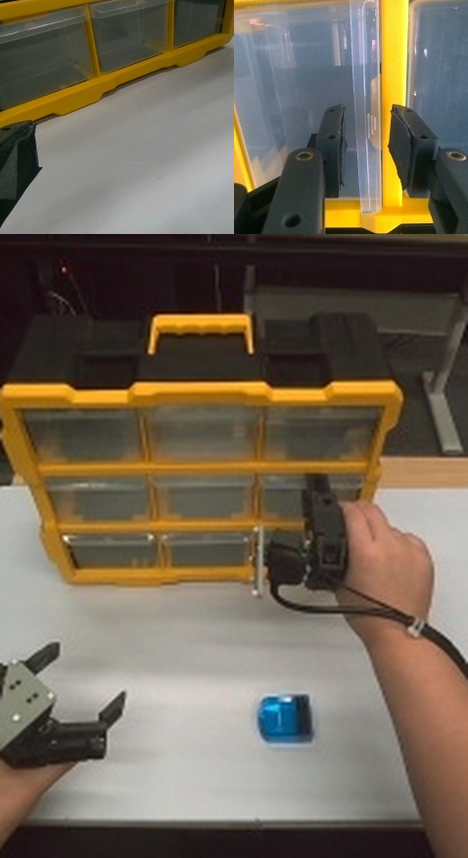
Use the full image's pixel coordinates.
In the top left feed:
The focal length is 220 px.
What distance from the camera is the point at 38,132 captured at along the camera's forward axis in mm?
238

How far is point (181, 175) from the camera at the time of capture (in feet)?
0.564

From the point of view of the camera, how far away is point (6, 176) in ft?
0.242

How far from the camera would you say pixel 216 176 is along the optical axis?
16.7 centimetres

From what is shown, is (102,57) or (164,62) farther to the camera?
(164,62)

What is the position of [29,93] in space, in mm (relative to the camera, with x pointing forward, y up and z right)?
(237, 25, -93)

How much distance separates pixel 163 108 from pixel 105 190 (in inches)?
4.83

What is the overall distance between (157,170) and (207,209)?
0.156 feet

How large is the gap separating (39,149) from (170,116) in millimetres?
138

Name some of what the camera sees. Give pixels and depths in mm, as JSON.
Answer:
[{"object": "organizer", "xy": [60, 105], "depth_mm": 249}]

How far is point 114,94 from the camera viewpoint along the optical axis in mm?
290

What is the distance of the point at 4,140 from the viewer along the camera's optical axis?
0.076m

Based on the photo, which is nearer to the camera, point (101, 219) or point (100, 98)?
point (101, 219)

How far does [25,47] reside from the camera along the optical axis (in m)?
0.213

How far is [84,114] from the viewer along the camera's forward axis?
0.842ft

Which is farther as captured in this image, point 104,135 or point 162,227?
point 104,135

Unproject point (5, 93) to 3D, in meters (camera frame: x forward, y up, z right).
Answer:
(0.224, 0.024, -0.112)
